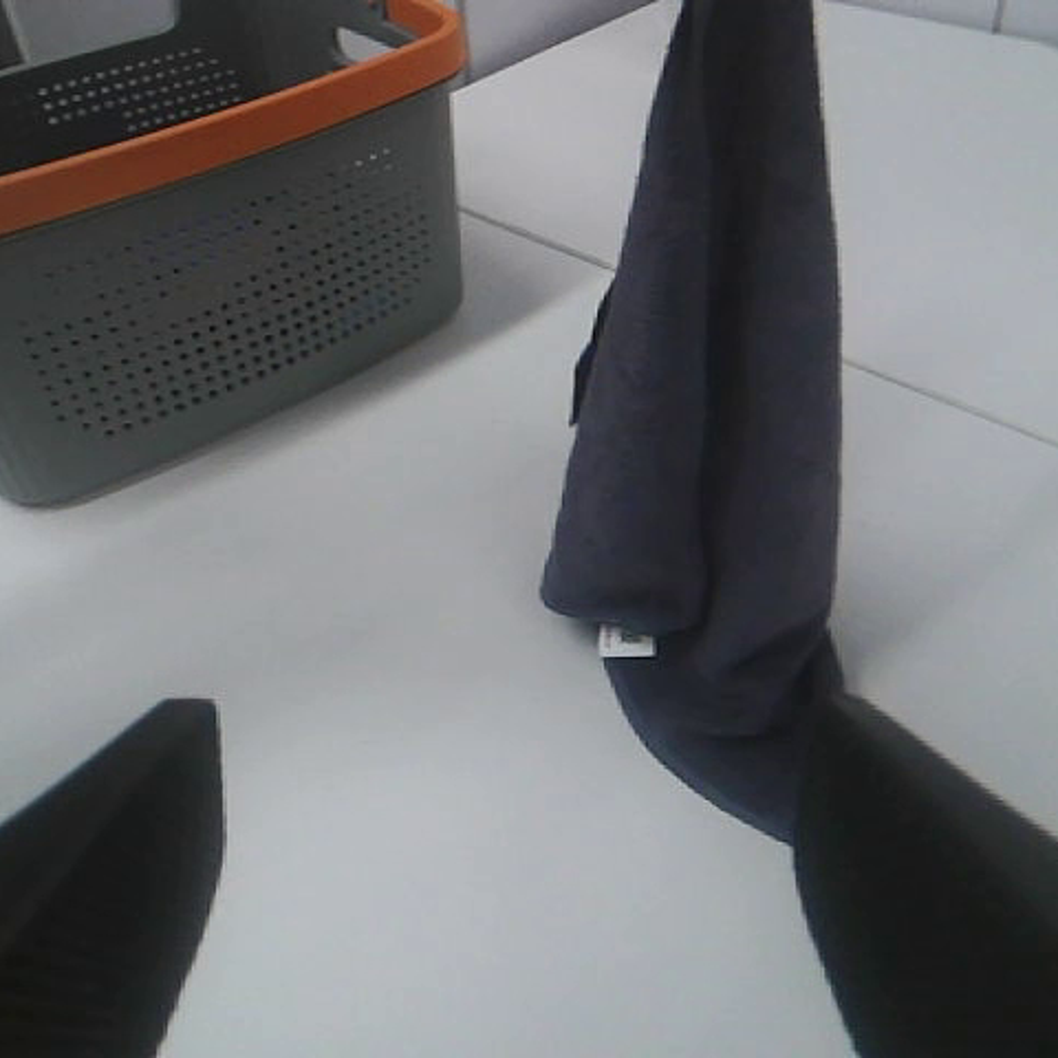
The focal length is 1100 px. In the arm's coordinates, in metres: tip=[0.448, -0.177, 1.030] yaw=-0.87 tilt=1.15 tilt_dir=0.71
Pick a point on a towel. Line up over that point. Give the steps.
Towel: pixel (721, 400)
Where the gripper would land: below the image
Offset right in the image ≈ 0.075 m
Offset up in the image ≈ 0.218 m
Image right, in the arm's axes = (cos(yaw), sin(yaw)) = (cos(-0.87), sin(-0.87)) = (0.645, -0.764)
Image up, in the arm's axes = (-sin(yaw), cos(yaw)) = (0.764, 0.645)
Move = offset right · image right + offset up · image up = 0.075 · (0.645, -0.764) + 0.218 · (0.764, 0.645) = (0.215, 0.083) m
Goal = tip + move = (0.448, -0.177) + (0.215, 0.083) = (0.663, -0.094) m
Length of the move = √(0.215² + 0.083²) = 0.230 m
Lined up before moving (within 0.02 m)? 0.230 ≥ 0.02, so no
